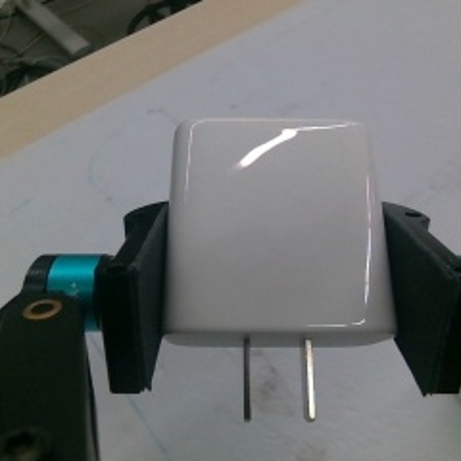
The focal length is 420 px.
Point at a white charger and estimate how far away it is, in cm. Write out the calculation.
Pixel: (277, 273)
Edges: (167, 265), (388, 272)
Size in pixels = √((388 - 167)² + (272 - 265)²) = 221 px
Real size ≈ 4.9 cm
Distance from the camera = focal length · real size / size in pixels = 420 · 4.9 / 221 = 9.3 cm
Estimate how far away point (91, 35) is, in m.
1.473
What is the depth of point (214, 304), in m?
0.090
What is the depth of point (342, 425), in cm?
18.8
